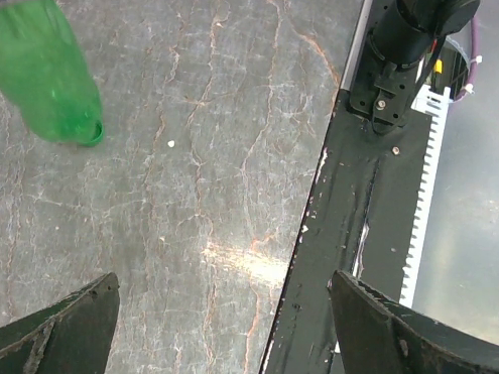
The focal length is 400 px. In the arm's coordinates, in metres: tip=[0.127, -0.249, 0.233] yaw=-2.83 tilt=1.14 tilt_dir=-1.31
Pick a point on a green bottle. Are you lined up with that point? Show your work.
Green bottle: at (23, 43)
Going straight down, the gripper lands at: (201, 318)
Error right in the picture ~ -0.107 m
Error up in the picture ~ 0.137 m
Picture right, in the arm's axes = (cos(yaw), sin(yaw)) = (cos(-2.83), sin(-2.83)) = (-0.952, -0.307)
Picture up, in the arm's axes = (-sin(yaw), cos(yaw)) = (0.307, -0.952)
Move = error right * picture right + error up * picture up = -0.107 * (-0.952, -0.307) + 0.137 * (0.307, -0.952) = (0.144, -0.098) m
Goal = tip + move = (0.127, -0.249) + (0.144, -0.098) = (0.271, -0.347) m
Length of the move = sqrt(0.144**2 + (-0.098)**2) = 0.174 m
Lined up (within 0.02 m)? 0.174 >= 0.02, so no
